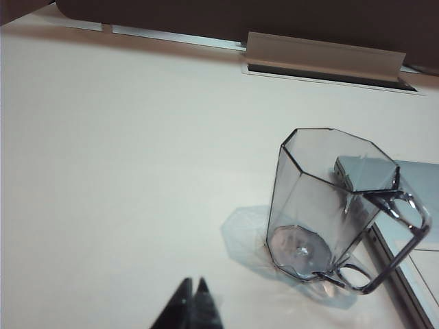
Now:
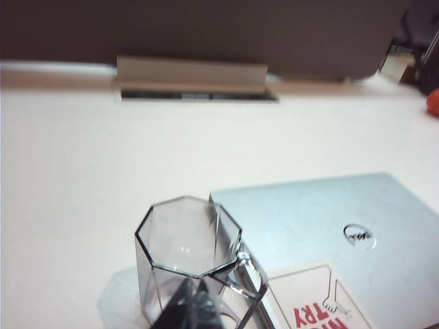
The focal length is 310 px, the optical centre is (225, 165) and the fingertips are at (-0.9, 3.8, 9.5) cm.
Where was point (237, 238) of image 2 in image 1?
[393, 175]
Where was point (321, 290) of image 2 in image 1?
out of view
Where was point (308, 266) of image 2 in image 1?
out of view
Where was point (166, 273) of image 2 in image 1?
[315, 182]
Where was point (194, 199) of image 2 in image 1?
[340, 132]
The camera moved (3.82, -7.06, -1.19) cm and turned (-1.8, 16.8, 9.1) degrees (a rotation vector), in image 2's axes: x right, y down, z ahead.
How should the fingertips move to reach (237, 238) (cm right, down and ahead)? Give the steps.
Match in image 1: (393, 175)
Lens distortion: small
Corrected for the turn = (393, 175) rotated by (1.8, -16.8, -9.1) degrees = (288, 147)
Parallax in y = 147 − 238 = -91 px
Pixels from centre = 147 − 165 = -18 px
Depth = (focal length × move down − pixels from centre × move ahead) / parallax = (310 × (-7.06) − (-18) × (-1.19)) / (-91) = (-2188.6 − 21.42) / (-91) = -2210.02 / (-91) = 24.3 cm
Right of the camera = (x − centre x) × depth / focal length = (237 − 225) × 24.3 / 310 = 0.9 cm
Down from the camera = (y − centre y) × depth / focal length = (238 − 165) × 24.3 / 310 = 5.7 cm
From the fingertips = (right, down, depth) − fingertips = (0.9, 5.7, 24.3) − (-0.9, 3.8, 9.5) = (1.8, 1.9, 14.8) cm
Is that point where the fingertips would close? no
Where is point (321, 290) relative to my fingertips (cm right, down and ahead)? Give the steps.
Match in image 1: out of view, so can't triangulate
Estimated depth ≈ 31.2 cm
Right of the camera = (x − centre x) × depth / focal length = (321 − 225) × 31.2 / 310 = 9.7 cm
Down from the camera = (y − centre y) × depth / focal length = (290 − 165) × 31.2 / 310 = 12.6 cm
From the fingertips = (right, down, depth) − fingertips = (9.7, 12.6, 31.2) − (-0.9, 3.8, 9.5) = (10.6, 8.8, 21.7) cm
Is that point where the fingertips would close? no
